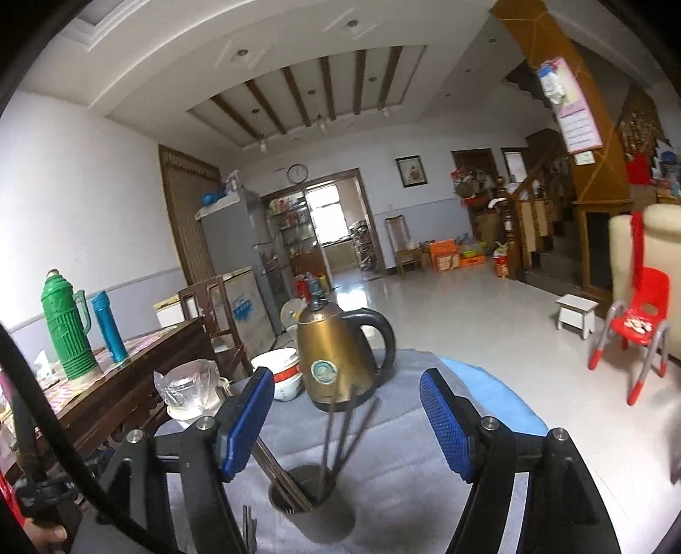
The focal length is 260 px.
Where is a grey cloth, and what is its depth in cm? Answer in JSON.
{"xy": [404, 463], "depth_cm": 33.0}
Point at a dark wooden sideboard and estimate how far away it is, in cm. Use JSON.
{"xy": [127, 383], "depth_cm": 49.6}
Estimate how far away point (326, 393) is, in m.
0.497
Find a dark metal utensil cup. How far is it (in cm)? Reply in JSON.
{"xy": [323, 522], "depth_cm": 20.2}
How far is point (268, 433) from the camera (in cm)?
47.9
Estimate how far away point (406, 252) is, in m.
4.336
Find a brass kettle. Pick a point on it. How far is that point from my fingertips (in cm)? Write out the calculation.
Where the fingertips would meet: pixel (347, 372), depth ≈ 12.9 cm
Brass kettle: pixel (336, 358), depth ≈ 48.5 cm
Forward = object depth − fingertip depth = 48.5 − 12.9 = 35.6 cm
Right of the fingertips ≈ -1.8 cm
Down from the fingertips ≈ 7.2 cm
Distance = √(forward² + right² + down²) = √(35.6² + (-1.8)² + 7.2²) = 36.4 cm
